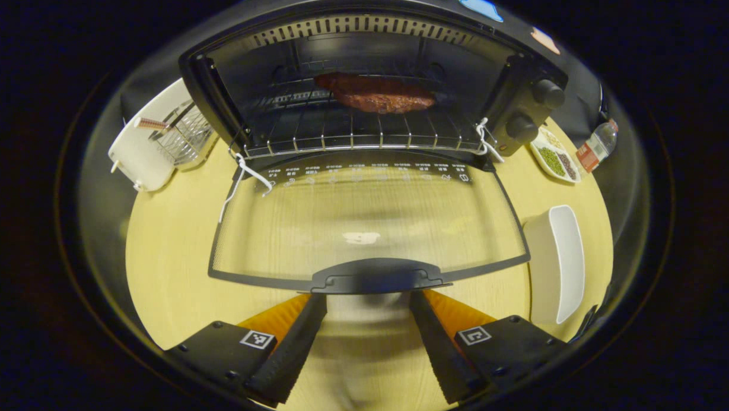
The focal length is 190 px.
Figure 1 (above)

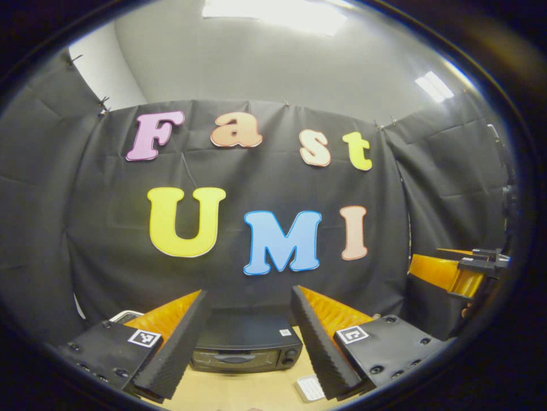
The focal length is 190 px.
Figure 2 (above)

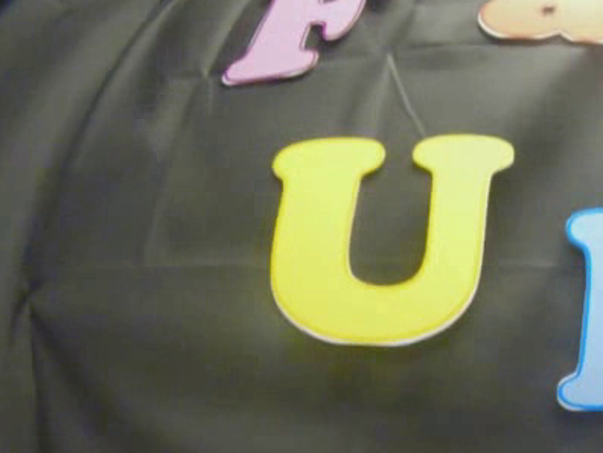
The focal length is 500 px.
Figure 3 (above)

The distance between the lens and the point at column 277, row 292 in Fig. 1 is 14 centimetres.
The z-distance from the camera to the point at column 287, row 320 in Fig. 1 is 9 centimetres.
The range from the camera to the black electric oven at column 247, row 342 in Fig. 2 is 37 centimetres.
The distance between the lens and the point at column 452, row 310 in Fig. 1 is 9 centimetres.
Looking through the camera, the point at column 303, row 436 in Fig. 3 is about 65 centimetres away.
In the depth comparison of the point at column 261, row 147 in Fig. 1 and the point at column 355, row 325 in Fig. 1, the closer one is the point at column 355, row 325 in Fig. 1.
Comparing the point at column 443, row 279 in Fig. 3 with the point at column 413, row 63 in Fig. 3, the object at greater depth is the point at column 413, row 63 in Fig. 3.
